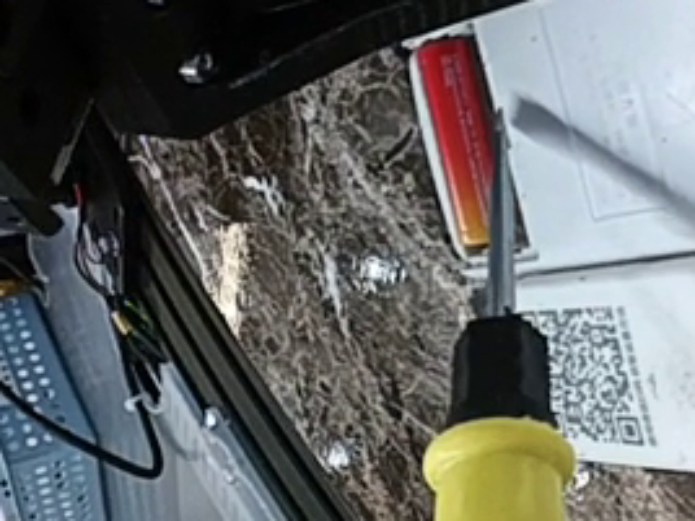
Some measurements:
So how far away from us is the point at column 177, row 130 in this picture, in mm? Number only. 164
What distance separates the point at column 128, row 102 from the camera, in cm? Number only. 15.9
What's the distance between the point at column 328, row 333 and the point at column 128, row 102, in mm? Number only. 139
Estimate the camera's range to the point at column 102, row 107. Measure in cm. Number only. 16.4
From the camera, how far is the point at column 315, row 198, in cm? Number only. 26.9
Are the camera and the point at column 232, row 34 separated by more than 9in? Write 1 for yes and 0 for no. 0
